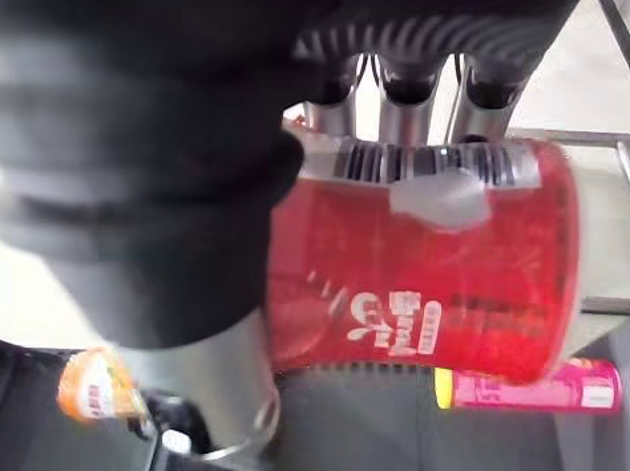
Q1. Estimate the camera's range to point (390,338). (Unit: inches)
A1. 4

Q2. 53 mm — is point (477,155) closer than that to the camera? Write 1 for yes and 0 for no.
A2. 0

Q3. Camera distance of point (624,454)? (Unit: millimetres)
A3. 405

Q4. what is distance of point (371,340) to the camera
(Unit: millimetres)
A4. 94

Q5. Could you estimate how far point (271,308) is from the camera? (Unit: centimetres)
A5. 9

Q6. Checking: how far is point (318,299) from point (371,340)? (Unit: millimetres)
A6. 18

